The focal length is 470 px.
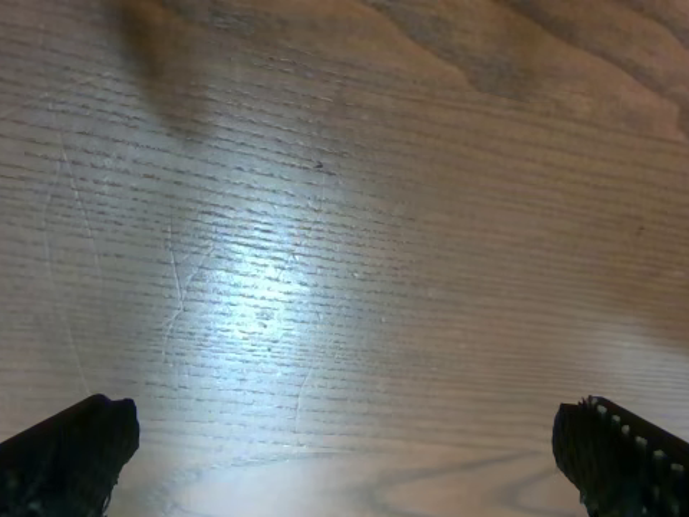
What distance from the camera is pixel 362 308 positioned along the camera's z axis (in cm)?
18.3

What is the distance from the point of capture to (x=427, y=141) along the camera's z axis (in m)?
0.148

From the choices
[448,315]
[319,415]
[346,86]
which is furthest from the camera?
[319,415]

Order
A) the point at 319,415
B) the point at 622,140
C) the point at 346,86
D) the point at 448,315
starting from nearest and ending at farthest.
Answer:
1. the point at 346,86
2. the point at 622,140
3. the point at 448,315
4. the point at 319,415

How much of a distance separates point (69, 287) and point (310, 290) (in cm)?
8.2

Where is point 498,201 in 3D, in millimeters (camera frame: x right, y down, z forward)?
(55, -20, 165)

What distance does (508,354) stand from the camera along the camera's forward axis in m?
0.213

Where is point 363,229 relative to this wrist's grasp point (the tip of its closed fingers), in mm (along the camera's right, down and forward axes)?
(7, -44, 67)

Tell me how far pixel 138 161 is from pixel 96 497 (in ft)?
0.294

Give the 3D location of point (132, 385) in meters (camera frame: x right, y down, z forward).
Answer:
(-0.084, 0.051, 0.186)

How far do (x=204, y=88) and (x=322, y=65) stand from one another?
0.033m

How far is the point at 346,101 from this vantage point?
13.7 cm

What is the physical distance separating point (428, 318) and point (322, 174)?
0.258ft

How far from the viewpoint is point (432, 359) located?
0.206 m

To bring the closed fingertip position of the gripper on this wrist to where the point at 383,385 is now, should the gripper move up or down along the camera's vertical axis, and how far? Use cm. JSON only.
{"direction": "down", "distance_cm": 2.3}

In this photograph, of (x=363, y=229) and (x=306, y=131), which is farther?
(x=363, y=229)

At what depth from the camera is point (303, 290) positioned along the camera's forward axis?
0.173 metres

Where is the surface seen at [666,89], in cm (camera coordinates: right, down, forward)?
(10.7, -5.6, 15.2)

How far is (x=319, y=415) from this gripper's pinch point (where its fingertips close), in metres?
0.126

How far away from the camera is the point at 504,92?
0.470ft

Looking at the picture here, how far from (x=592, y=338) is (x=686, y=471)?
0.165 m

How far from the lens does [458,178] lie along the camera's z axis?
158 mm

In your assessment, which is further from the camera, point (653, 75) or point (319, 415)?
point (319, 415)

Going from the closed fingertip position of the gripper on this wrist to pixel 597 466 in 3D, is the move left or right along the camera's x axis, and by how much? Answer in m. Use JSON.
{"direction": "right", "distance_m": 0.048}

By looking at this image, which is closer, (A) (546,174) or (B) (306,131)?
(B) (306,131)

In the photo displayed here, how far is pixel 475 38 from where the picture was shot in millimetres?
133

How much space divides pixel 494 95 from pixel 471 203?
3.7 centimetres
